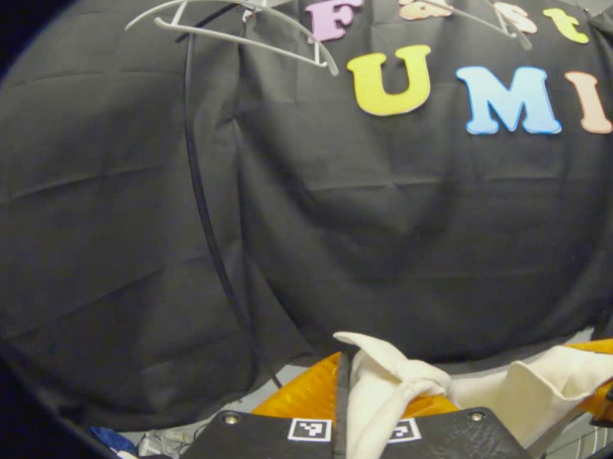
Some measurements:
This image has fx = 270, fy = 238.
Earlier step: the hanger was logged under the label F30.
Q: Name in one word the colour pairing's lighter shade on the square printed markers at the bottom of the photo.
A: White
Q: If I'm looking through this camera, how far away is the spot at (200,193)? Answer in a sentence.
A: Its depth is about 49.1 cm.
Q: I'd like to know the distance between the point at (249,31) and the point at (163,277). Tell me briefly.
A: Somewhere around 133.4 cm.
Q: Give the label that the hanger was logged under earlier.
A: The hanger was logged under the label F30.
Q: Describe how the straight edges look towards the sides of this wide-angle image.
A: Curved by lens distortion
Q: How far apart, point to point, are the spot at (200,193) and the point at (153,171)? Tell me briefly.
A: About 44.3 cm, straight-line.
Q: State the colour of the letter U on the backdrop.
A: Yellow
